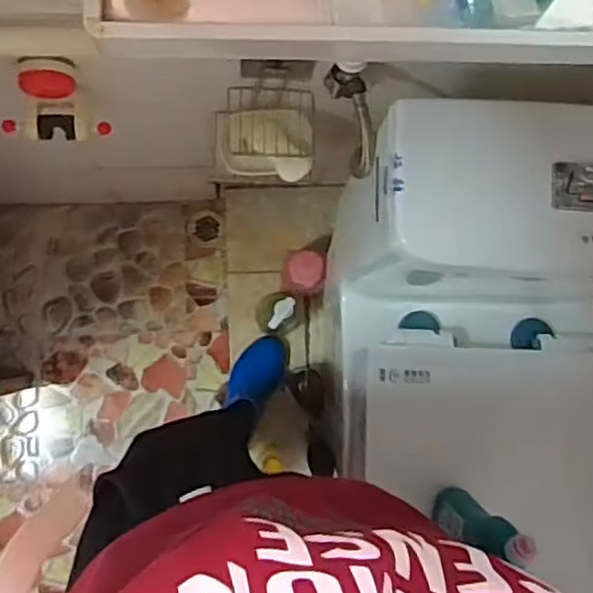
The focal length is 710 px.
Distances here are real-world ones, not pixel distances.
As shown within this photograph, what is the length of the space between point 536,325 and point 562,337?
1.54 inches

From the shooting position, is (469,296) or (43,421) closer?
(469,296)

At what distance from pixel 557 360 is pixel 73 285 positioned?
99.0 centimetres

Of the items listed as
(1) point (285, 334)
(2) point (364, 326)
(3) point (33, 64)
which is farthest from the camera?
(1) point (285, 334)

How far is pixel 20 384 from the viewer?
1.522 metres

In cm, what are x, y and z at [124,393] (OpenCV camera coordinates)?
(-36.2, 20.3, 151.1)

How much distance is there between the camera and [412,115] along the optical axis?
658 millimetres

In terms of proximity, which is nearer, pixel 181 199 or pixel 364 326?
pixel 364 326

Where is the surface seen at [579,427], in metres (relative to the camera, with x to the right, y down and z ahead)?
(0.408, 0.188, 1.027)

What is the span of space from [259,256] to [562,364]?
641 mm

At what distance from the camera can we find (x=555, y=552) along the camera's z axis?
1034mm

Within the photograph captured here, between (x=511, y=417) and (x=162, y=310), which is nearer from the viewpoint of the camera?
(x=511, y=417)

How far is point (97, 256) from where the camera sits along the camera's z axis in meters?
1.519

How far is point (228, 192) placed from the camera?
4.752ft

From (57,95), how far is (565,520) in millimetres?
881

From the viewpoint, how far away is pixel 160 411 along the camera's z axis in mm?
1524

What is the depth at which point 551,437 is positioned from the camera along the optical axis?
1.036 metres

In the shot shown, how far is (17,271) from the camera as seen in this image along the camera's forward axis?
4.956ft

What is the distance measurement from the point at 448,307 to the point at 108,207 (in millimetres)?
806

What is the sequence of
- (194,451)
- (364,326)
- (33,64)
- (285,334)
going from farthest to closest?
(285,334) → (364,326) → (33,64) → (194,451)

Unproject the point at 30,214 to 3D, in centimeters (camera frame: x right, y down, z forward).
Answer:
(-55.7, -17.2, 149.2)

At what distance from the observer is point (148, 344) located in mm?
1526

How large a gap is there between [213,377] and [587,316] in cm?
80.8
